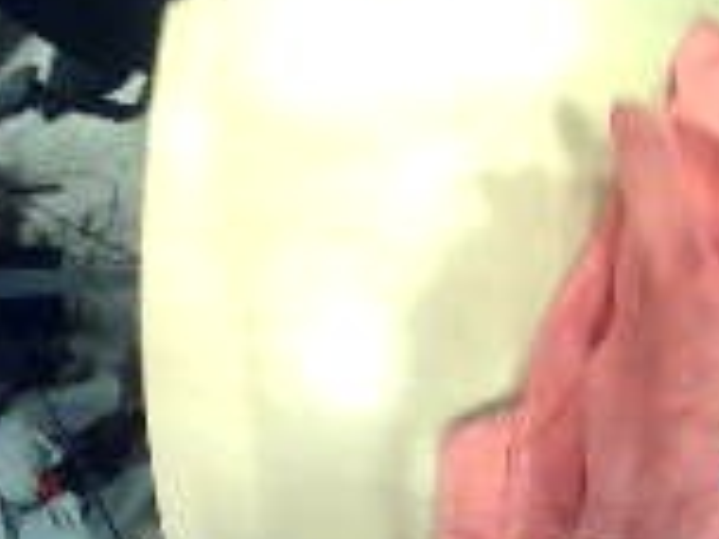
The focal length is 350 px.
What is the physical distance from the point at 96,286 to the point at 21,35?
2.787 meters

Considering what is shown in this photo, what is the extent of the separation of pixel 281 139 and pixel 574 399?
8.90 inches

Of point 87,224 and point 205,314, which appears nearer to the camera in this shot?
point 205,314

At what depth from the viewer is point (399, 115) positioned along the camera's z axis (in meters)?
0.202

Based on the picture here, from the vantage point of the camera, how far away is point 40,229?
146.3cm

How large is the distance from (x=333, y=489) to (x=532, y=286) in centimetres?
17.9

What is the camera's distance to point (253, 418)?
23.3 centimetres

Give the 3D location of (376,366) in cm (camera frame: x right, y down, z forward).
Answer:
(1.1, 5.8, 20.9)

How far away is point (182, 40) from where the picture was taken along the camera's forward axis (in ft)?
0.824

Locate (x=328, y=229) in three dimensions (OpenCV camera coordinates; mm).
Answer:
(-19, -25, 215)

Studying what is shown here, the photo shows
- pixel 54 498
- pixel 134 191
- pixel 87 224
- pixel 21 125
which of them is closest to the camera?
pixel 54 498

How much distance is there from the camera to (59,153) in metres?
1.429

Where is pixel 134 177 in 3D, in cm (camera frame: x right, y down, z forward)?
(-92.4, -38.0, 125.5)

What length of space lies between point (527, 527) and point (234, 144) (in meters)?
0.299

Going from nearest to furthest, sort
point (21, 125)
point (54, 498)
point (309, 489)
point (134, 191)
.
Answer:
point (309, 489), point (54, 498), point (134, 191), point (21, 125)

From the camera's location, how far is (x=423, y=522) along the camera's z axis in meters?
0.201

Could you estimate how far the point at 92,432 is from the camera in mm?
920

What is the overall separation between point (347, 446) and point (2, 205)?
250.0 centimetres

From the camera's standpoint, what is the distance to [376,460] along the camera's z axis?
0.686ft

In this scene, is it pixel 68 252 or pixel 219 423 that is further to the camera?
pixel 68 252

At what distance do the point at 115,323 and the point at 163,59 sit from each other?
55.86 inches

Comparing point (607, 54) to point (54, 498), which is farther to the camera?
point (54, 498)

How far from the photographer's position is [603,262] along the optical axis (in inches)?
5.93
